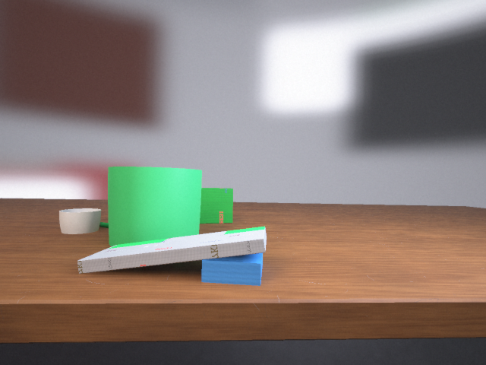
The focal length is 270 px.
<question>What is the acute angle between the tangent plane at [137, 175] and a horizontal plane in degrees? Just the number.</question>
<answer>90</answer>
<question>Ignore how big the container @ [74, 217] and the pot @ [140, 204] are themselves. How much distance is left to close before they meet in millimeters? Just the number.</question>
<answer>58</answer>
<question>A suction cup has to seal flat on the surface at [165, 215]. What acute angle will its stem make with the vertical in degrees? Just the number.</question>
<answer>88</answer>
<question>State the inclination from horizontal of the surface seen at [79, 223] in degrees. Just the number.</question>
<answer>84</answer>
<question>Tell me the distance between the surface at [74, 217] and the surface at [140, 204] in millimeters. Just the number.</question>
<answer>158</answer>
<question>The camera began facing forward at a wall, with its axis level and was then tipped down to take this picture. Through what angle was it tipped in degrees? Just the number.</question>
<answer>0</answer>
